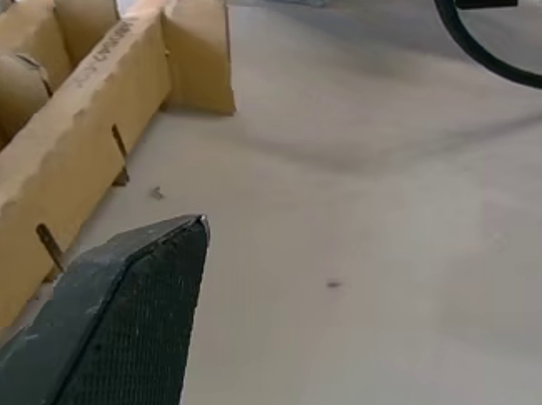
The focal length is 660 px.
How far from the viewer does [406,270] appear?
19.9 cm

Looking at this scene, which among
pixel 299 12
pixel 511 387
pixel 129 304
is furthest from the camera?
pixel 299 12

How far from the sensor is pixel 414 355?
6.98 inches

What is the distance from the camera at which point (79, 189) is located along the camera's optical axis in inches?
8.32

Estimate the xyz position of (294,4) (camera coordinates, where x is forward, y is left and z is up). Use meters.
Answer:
(0.319, -0.012, 0.096)

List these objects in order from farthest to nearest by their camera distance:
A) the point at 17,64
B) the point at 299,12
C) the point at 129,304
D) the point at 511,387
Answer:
1. the point at 299,12
2. the point at 17,64
3. the point at 511,387
4. the point at 129,304

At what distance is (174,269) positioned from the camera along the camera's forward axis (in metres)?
0.09

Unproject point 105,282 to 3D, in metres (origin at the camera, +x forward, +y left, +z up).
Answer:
(0.075, 0.018, -0.009)

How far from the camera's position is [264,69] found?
28.2 cm

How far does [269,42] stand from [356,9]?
0.05 m

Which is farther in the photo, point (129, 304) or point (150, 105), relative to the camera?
point (150, 105)

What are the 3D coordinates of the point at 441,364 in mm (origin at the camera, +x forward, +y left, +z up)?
(174, -46, -44)

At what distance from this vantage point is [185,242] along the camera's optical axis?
9.5cm

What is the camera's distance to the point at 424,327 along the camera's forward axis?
0.18 meters

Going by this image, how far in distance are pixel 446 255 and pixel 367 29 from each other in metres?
0.14

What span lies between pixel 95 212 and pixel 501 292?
135mm

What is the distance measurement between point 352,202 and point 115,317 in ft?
0.52

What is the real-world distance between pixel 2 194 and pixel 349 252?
99mm

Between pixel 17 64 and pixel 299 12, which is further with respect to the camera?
pixel 299 12

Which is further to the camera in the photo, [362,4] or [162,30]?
[362,4]

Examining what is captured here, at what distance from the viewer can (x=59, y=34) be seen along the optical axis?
264 mm

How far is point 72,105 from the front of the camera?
0.21 meters

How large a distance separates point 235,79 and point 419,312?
136 millimetres
